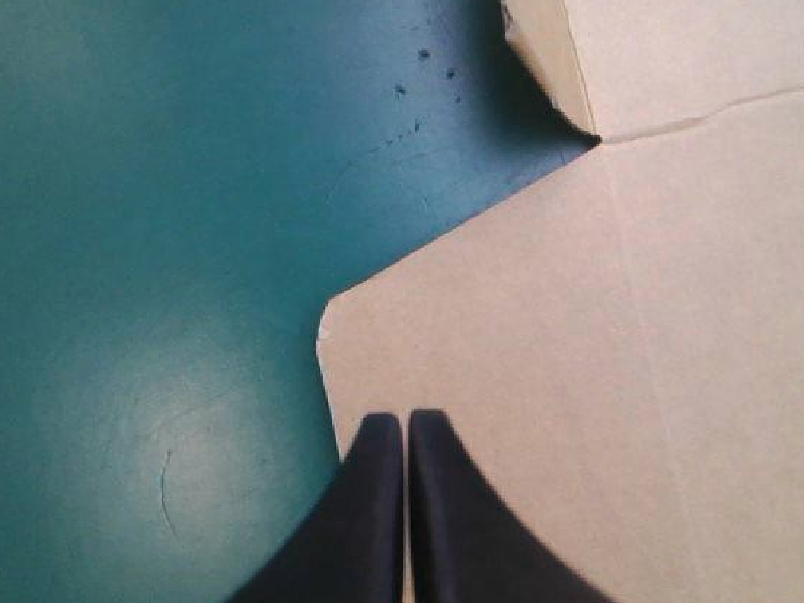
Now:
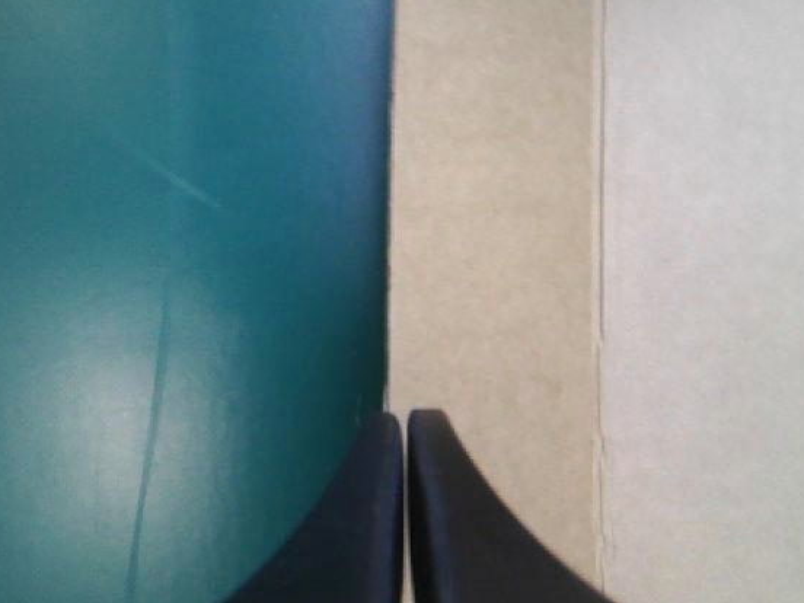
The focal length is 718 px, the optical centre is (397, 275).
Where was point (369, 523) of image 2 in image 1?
on the gripper
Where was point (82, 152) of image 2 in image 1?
out of view
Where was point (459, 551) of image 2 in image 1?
on the gripper
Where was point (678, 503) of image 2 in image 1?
hidden
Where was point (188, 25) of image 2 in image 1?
out of view
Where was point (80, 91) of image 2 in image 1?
out of view
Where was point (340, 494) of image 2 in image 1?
on the gripper
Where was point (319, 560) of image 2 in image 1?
on the gripper
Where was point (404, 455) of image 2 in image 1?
on the gripper
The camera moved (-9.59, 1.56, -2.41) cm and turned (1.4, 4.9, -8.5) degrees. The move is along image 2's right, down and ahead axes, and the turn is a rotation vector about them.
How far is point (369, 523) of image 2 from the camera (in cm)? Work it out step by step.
Same point in image 1: it moves with the camera, so can't triangulate
Depth ≈ 8.3 cm
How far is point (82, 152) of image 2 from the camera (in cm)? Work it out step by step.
Same point in image 1: out of view, so can't triangulate
Depth ≈ 25.8 cm
